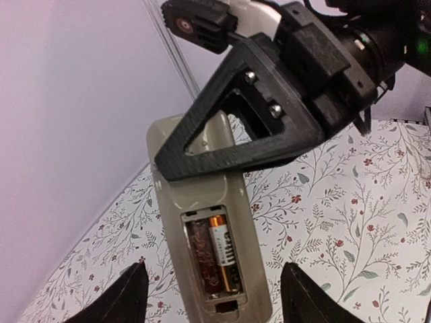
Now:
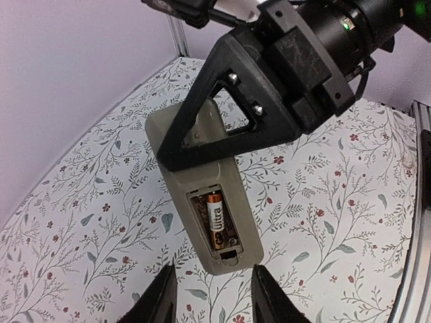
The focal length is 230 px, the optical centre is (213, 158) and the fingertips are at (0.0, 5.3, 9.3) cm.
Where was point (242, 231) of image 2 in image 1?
[248, 275]
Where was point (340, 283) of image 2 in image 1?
[364, 309]
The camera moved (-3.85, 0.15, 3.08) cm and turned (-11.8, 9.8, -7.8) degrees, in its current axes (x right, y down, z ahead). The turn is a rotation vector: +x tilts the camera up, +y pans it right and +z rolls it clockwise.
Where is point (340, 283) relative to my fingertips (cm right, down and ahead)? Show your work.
Same point in image 1: (364, 309)
Lens distortion: too large to triangulate
Depth by eye ≈ 23.8 cm
Right of the camera ≈ 16.5 cm
Down from the camera ≈ 16.4 cm
From the fingertips = (right, down, depth) − fingertips = (16.5, 16.4, 23.8) − (0.0, 5.3, 9.3) = (16.5, 11.1, 14.5) cm
Between the fingers? no
